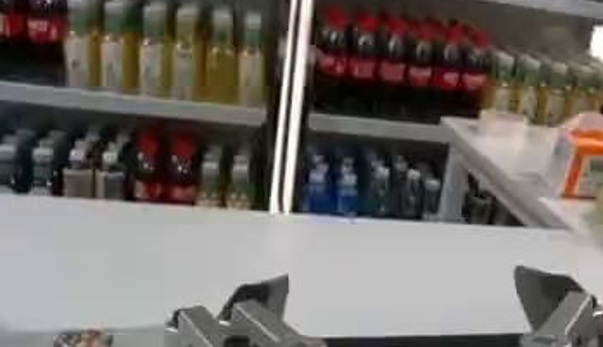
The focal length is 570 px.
**Question:** Identify the one closer to the camera: the surface at <330, 133> or the surface at <249, 256>.
**Answer:** The surface at <249, 256>

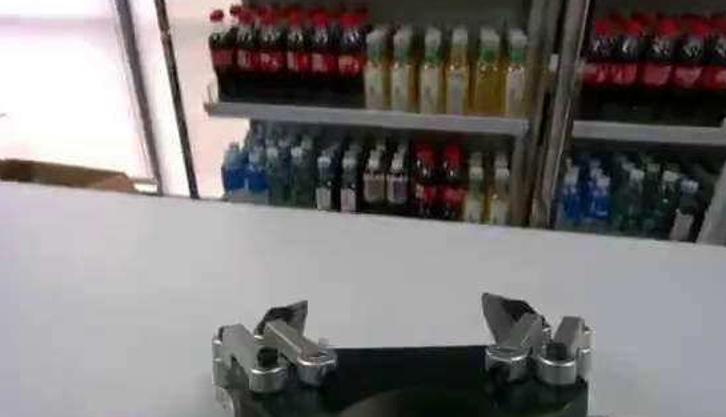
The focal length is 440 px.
**Question:** Identify the one closer to the camera: the surface at <171, 277> or the surface at <553, 1>.
**Answer:** The surface at <171, 277>

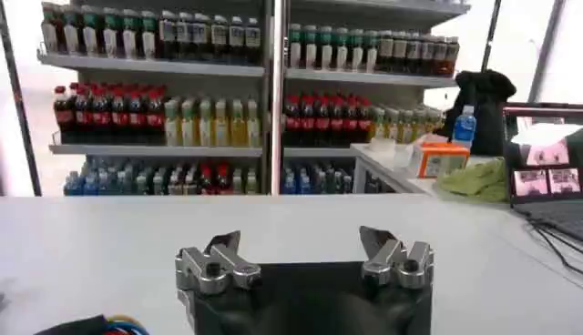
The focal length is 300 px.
**Question:** Identify the one closer to the camera: the surface at <50, 119> or the surface at <304, 110>.
**Answer:** The surface at <304, 110>

